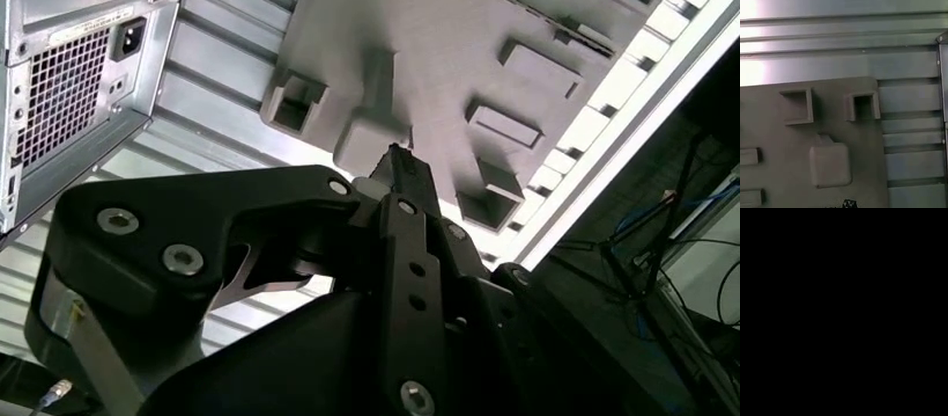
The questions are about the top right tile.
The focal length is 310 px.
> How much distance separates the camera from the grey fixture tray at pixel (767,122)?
34.6 centimetres
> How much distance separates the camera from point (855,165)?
35.7 centimetres
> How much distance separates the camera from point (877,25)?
36.9 centimetres
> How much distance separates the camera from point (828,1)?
36.3 centimetres
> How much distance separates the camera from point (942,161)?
37.3 centimetres
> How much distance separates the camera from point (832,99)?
35.5 centimetres
